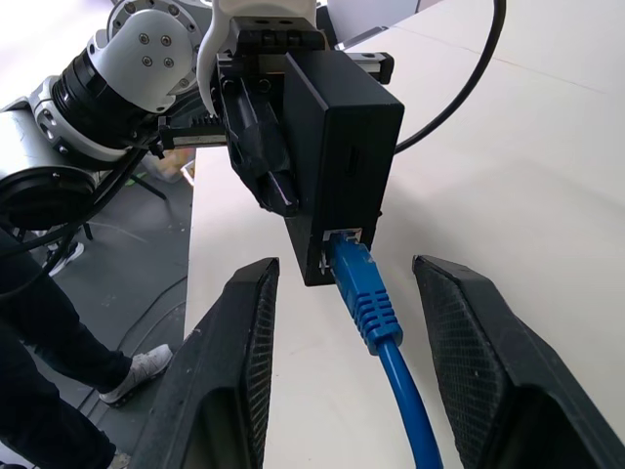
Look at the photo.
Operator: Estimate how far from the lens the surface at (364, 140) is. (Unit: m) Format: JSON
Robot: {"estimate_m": 0.097}
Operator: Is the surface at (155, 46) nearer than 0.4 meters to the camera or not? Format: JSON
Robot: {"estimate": true}
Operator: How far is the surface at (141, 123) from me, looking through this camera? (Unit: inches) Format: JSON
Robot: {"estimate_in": 9.5}
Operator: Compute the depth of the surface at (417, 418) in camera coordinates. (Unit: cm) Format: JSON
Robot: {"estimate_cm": 7.3}
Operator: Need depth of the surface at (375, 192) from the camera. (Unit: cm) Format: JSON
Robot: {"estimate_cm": 10.9}
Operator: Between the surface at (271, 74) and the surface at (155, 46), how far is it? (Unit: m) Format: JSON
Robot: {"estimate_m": 0.097}
